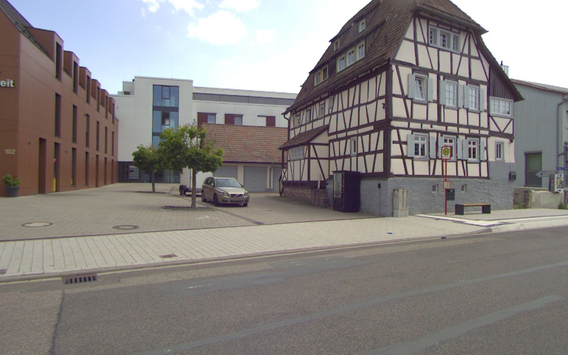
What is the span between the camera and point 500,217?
14.6 metres

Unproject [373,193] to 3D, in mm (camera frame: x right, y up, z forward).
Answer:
(4068, -695, 16751)

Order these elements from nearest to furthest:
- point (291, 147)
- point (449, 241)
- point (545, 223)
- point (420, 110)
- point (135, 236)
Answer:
point (135, 236) < point (449, 241) < point (545, 223) < point (420, 110) < point (291, 147)

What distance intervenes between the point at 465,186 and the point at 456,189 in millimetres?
687

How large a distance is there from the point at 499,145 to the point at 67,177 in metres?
26.7

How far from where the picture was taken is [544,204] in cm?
2217

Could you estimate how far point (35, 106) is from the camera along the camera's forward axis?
733 inches

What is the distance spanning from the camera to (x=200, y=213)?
12953mm

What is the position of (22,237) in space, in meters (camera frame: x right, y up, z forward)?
(-6.00, -1.32, 8.07)

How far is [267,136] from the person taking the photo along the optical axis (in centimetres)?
3495

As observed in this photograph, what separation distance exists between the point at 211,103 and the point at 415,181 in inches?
1295

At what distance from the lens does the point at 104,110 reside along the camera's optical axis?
117 feet

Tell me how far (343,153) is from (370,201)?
3.60 metres

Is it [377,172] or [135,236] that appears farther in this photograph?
[377,172]

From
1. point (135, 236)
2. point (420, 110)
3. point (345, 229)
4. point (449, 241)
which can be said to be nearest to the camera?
point (135, 236)

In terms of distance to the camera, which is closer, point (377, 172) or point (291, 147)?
point (377, 172)

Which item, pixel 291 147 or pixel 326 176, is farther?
pixel 291 147

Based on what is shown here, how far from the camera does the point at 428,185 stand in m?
17.5

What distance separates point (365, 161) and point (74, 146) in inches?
814

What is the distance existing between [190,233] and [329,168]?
12696 mm

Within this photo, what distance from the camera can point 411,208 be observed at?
1697cm

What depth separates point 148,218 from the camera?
1131 cm

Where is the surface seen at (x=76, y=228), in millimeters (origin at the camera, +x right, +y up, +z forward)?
(-5457, -1282, 9325)
